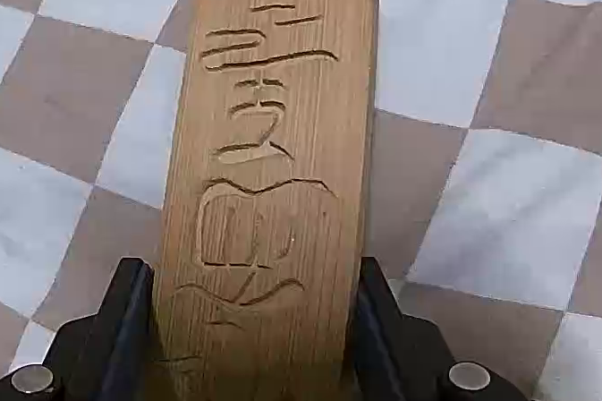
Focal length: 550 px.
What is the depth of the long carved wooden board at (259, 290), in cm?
11.2
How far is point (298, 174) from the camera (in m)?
0.112
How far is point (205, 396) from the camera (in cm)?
10.2
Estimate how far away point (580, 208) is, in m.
0.109
